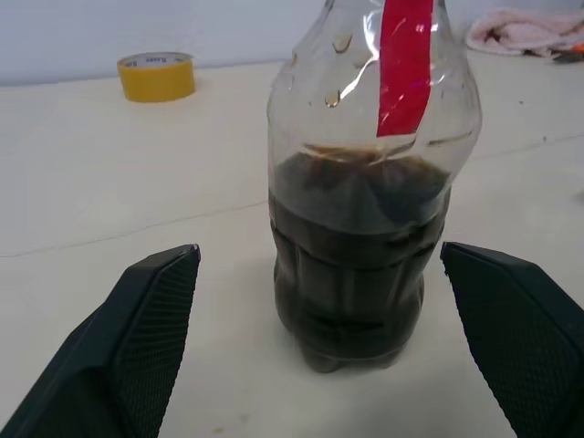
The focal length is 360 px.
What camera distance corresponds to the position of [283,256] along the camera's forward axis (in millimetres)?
128

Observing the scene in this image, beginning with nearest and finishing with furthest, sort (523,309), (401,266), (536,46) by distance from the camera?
(523,309) < (401,266) < (536,46)

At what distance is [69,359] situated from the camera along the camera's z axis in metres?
0.057

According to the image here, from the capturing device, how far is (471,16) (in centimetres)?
65.4

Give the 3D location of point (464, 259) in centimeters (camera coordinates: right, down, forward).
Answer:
(4.5, 1.0, 9.2)

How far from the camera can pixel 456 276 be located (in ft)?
0.318

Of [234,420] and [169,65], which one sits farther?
[169,65]

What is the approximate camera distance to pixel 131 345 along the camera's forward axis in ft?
0.201

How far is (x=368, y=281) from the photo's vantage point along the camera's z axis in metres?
0.110

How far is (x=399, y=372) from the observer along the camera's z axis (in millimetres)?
139

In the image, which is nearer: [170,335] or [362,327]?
[170,335]

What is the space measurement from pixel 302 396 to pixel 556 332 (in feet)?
0.322

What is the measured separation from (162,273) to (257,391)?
8.2 centimetres

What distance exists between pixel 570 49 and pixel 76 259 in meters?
0.737

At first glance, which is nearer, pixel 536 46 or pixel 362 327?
pixel 362 327

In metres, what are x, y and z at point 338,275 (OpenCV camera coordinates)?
(0.015, 0.016, 0.110)

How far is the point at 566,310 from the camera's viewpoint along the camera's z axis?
6.4cm

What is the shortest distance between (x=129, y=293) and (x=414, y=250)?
78 mm

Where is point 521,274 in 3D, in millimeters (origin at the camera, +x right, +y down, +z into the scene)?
(48, 11, 73)

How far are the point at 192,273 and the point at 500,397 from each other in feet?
0.257

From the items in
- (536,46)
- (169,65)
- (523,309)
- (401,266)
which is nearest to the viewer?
(523,309)

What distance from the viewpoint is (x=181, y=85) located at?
426 millimetres
